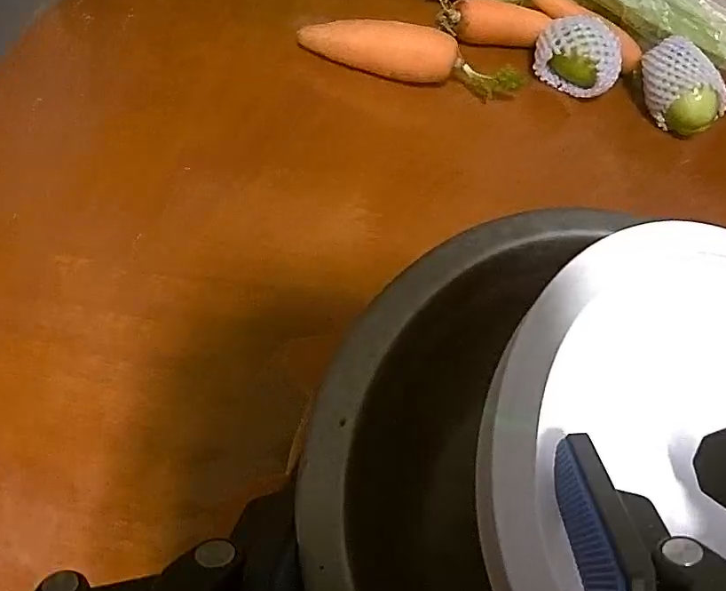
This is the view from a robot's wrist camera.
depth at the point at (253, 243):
21.6 cm
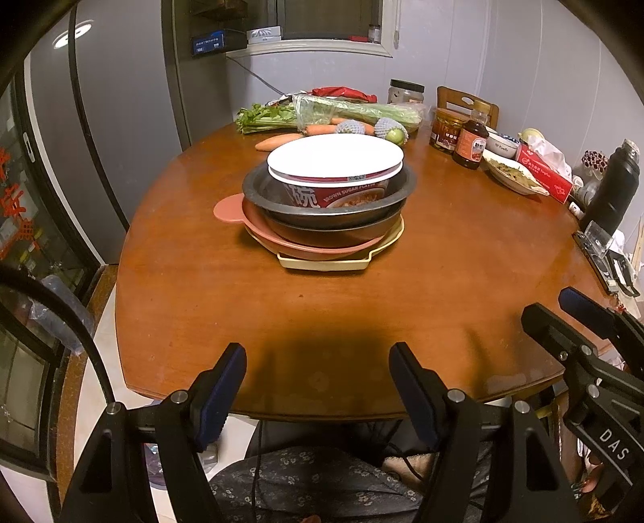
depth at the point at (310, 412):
14.6 cm
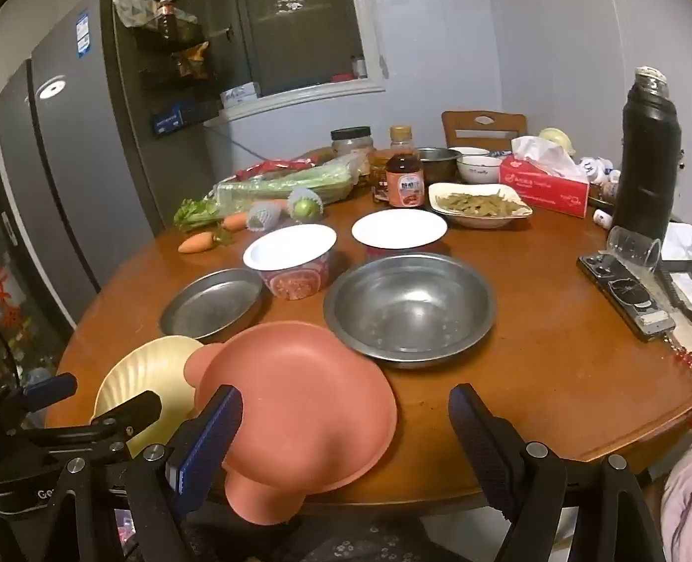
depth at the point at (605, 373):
18.8 cm
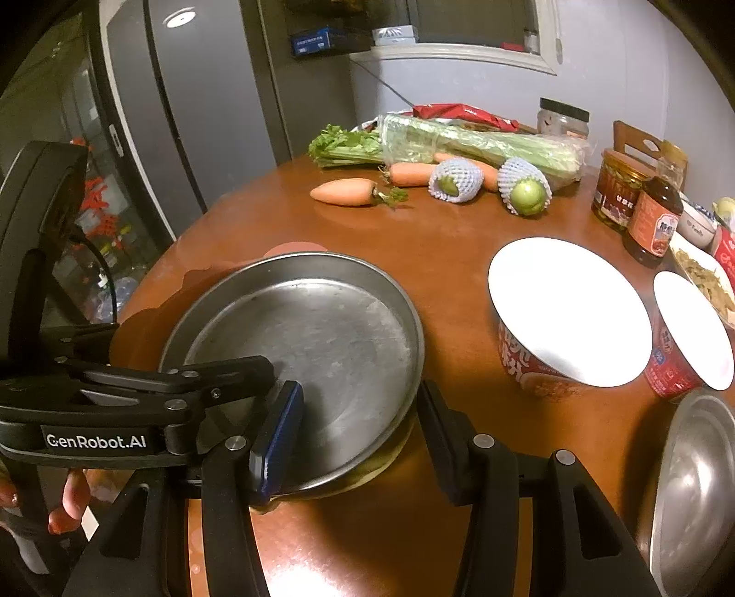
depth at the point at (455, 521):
10.5 cm
